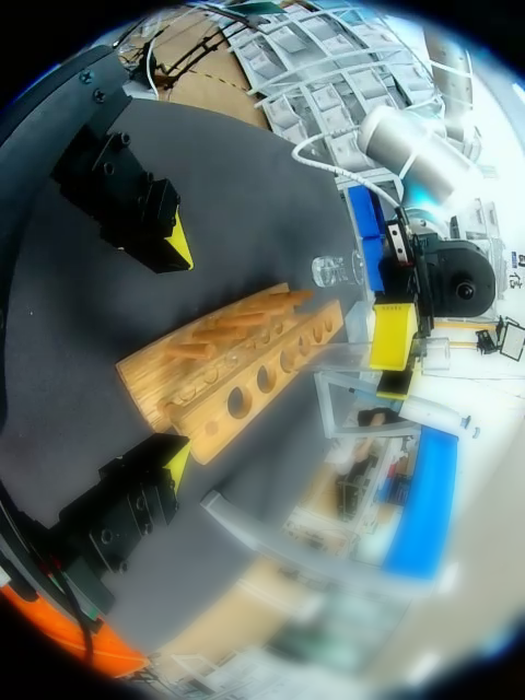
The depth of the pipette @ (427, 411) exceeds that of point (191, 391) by 6.8 cm.
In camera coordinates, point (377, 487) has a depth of 150.8 cm.
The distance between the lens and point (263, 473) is 30.3 cm.
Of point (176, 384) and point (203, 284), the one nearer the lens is point (176, 384).
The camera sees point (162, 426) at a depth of 17.4 cm.
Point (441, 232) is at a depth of 18.7 cm.
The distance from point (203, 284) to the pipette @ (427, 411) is 33.4 cm.
